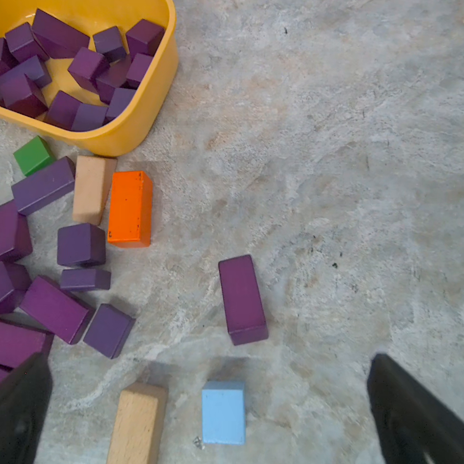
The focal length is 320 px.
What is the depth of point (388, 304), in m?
0.28
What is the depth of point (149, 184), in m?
0.32
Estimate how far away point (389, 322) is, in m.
0.27
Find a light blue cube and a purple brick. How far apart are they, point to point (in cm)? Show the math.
Light blue cube: pixel (222, 394), depth ≈ 24.3 cm
Purple brick: pixel (65, 315), depth ≈ 28.9 cm
Gap in the image plane ≈ 14.4 cm
Depth gap = 28.9 − 24.3 = 4.6 cm
Total distance = √(gap in the image plane² + depth gap²) = √(14.4² + 4.6²) = 15.1 cm
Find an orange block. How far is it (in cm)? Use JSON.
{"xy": [132, 187], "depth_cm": 29.9}
